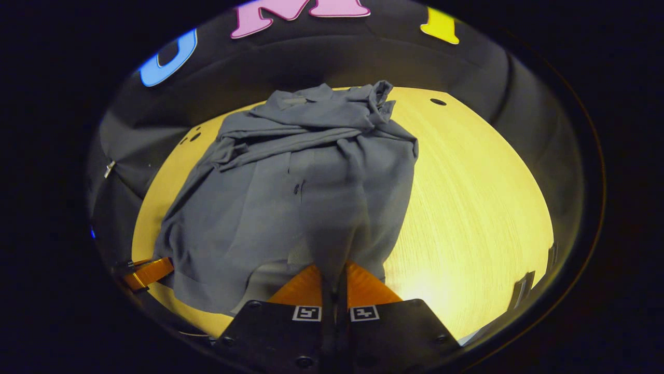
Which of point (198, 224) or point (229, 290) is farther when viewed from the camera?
point (198, 224)

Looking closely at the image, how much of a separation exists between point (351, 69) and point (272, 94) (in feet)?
0.877

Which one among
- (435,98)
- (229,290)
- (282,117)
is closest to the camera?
(229,290)

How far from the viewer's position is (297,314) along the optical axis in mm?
58

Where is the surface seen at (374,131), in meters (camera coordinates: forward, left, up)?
(0.267, -0.072, 0.119)

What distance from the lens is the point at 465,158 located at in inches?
9.22

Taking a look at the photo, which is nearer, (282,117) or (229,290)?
(229,290)

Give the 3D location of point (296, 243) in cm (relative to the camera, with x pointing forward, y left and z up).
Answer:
(16.6, 3.8, -6.2)

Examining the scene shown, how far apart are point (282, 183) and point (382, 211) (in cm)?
14.1

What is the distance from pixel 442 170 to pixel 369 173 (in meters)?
0.128

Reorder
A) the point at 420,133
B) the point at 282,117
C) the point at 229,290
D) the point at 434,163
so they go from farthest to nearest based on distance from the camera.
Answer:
the point at 282,117 → the point at 420,133 → the point at 434,163 → the point at 229,290

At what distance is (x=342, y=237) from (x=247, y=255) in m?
0.111

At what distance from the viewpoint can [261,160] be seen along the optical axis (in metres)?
0.264

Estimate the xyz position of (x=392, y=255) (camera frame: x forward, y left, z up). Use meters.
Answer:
(0.165, -0.066, -0.081)

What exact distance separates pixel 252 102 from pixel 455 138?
0.627 meters

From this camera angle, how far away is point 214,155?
0.811 feet

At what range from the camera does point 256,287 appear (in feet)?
0.440

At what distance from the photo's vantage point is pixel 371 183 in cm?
20.8

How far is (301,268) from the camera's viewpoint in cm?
14.3

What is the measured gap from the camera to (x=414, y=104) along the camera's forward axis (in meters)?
0.362

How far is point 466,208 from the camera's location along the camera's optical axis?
181 millimetres

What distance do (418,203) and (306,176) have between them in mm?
160

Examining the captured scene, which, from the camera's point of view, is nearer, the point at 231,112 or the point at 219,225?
the point at 219,225
